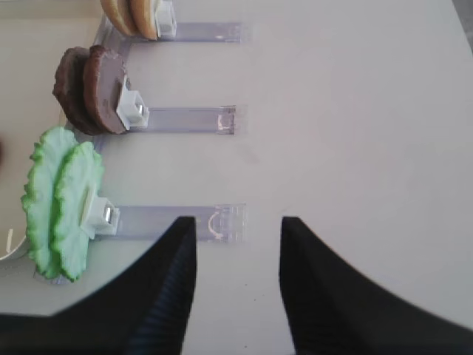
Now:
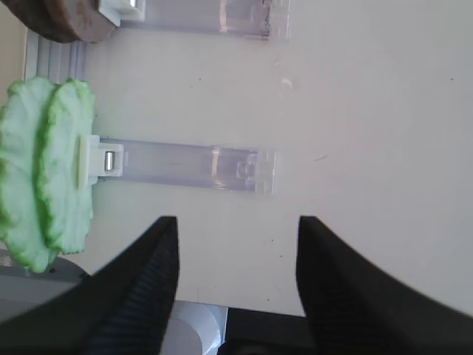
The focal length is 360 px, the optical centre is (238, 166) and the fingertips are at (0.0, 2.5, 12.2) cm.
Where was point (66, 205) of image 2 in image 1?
[68, 232]
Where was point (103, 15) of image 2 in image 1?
[118, 116]
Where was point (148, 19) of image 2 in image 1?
[149, 126]
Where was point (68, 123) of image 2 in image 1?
[84, 166]
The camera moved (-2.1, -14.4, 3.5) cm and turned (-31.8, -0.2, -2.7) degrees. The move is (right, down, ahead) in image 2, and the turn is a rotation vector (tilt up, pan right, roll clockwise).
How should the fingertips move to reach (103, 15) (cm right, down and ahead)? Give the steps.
Same point in image 1: (118, 116)
Lens distortion: small
Without the rotation = (118, 116) rotated by (31.8, 0.2, 2.7) degrees = (93, -141)
Shift in y = -141 - 15 = -156 px
Pixels from centre = -141 - 166 = -307 px
Depth = (focal length * move down - pixels from centre * move ahead) / shift = (360 * (-14.4) - (-307) * 3.5) / (-156) = (-5184 - (-1074.5)) / (-156) = -4109.5 / (-156) = 26.3 cm
Right of the camera = (x - centre x) * depth / focal length = (103 - 238) * 26.3 / 360 = -9.9 cm
Down from the camera = (y - centre y) * depth / focal length = (15 - 166) * 26.3 / 360 = -11.0 cm
Offset = (right, down, depth) - fingertips = (-9.9, -11.0, 26.3) - (0.0, 2.5, 12.2) = (-9.9, -13.5, 14.1) cm
Between the fingers? no
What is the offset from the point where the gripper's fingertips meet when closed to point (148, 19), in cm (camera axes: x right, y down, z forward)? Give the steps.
Same point in image 1: (149, 126)
Lens distortion: small
Without the rotation = (149, 126) rotated by (31.8, 0.2, 2.7) degrees = (135, -122)
Shift in y = -122 - 19 = -141 px
Pixels from centre = -122 - 166 = -288 px
Depth = (focal length * move down - pixels from centre * move ahead) / shift = (360 * (-14.4) - (-288) * 3.5) / (-141) = (-5184 - (-1008)) / (-141) = -4176 / (-141) = 29.6 cm
Right of the camera: about -7.4 cm
Down from the camera: about -11.9 cm
Offset = (right, down, depth) - fingertips = (-7.4, -11.9, 29.6) - (0.0, 2.5, 12.2) = (-7.4, -14.4, 17.4) cm
Between the fingers? no
